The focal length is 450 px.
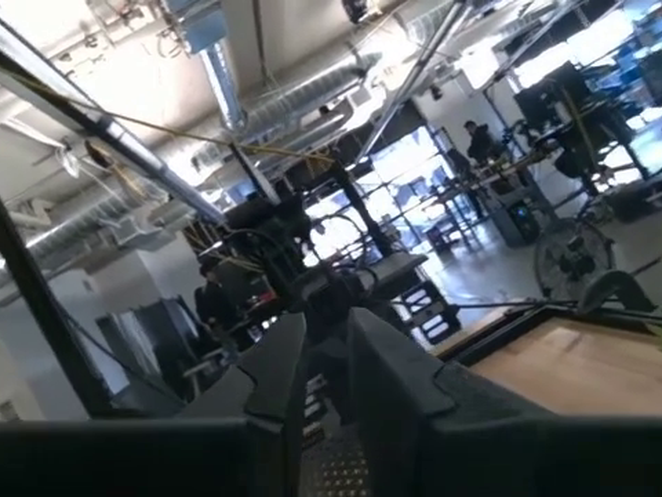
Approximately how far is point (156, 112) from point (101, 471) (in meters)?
4.097

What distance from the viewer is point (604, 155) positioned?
162.74 inches

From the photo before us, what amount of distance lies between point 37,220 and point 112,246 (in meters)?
1.081

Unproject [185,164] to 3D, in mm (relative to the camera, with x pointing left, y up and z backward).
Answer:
(1430, 819, -4276)

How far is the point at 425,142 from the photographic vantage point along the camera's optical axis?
482.1 cm

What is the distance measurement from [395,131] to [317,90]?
3.262 feet

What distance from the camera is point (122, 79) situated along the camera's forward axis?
3.062m

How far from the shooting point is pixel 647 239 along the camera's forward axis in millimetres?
3410

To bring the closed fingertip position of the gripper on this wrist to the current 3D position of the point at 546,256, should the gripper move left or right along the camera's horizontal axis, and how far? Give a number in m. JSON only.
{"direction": "right", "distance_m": 1.297}

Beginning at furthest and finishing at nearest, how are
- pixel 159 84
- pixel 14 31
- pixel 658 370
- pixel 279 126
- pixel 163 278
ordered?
1. pixel 163 278
2. pixel 279 126
3. pixel 159 84
4. pixel 14 31
5. pixel 658 370

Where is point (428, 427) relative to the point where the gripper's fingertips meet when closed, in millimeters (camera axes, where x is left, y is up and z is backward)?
(-13, -5, 48)

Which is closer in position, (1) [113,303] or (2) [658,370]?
(2) [658,370]

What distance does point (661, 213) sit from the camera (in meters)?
3.782

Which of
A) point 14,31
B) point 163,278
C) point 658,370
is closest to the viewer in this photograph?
point 658,370

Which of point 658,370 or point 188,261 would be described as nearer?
point 658,370

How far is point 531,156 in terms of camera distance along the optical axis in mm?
4436

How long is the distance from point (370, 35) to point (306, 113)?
3.105 ft

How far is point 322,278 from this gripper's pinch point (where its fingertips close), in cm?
40.5

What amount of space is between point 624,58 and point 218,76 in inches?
147.69

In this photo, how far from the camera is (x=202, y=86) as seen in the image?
12.297ft

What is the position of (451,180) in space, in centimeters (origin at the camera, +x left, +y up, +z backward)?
(-122.6, 70.1, -473.7)

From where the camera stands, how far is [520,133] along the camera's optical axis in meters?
4.484

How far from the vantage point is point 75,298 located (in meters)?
4.481

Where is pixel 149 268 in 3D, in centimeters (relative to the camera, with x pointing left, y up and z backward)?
(206.2, -22.7, -490.5)

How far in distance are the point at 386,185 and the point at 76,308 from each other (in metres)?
3.506

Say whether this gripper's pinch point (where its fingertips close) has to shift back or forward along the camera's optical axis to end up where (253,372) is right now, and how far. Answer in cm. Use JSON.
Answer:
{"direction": "back", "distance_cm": 3.8}

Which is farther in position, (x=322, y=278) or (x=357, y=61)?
(x=357, y=61)
